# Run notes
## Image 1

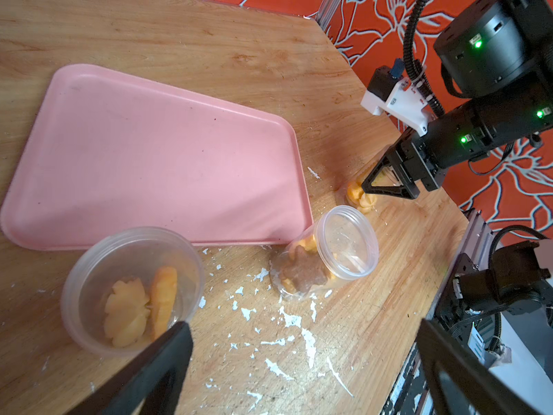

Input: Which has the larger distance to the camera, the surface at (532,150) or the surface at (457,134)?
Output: surface at (532,150)
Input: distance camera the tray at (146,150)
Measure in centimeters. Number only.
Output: 30.1
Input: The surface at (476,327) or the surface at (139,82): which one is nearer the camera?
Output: surface at (139,82)
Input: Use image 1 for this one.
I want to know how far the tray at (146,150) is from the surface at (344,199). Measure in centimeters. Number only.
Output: 30.4
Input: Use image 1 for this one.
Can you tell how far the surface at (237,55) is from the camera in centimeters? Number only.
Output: 46.0
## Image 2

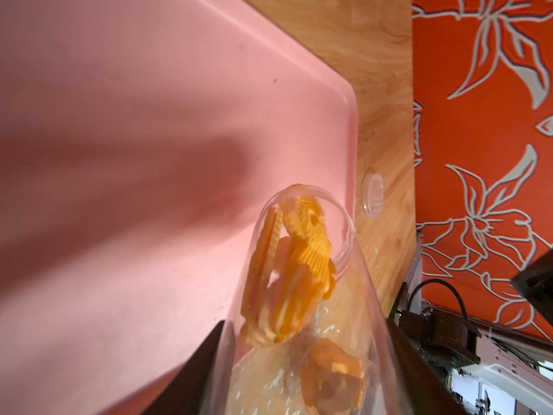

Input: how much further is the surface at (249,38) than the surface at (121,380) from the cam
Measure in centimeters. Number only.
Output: 3.7
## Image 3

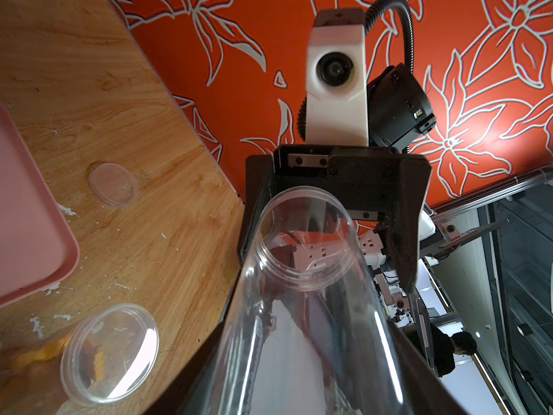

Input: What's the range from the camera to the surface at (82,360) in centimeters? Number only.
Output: 18.2
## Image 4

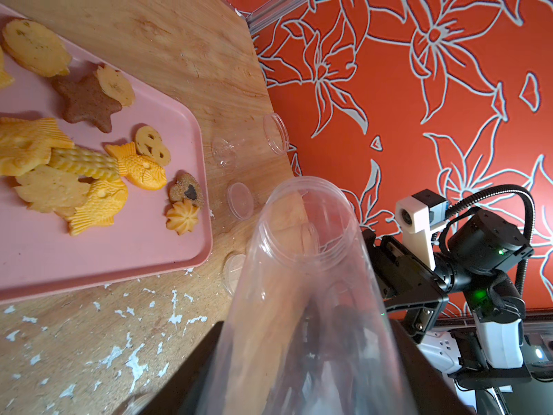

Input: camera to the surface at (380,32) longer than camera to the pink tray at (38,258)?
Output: yes
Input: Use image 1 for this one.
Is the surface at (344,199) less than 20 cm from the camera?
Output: no
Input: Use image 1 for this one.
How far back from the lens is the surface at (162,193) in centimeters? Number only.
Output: 28.6
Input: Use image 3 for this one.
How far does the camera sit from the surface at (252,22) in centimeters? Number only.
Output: 58.0
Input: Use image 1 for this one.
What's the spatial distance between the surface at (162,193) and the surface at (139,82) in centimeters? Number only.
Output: 16.3
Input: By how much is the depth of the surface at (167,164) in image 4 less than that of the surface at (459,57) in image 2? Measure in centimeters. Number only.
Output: 17.1
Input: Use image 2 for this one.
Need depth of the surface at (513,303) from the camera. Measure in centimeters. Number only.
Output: 61.0
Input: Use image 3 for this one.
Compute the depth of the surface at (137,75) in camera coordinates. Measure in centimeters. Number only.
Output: 53.0
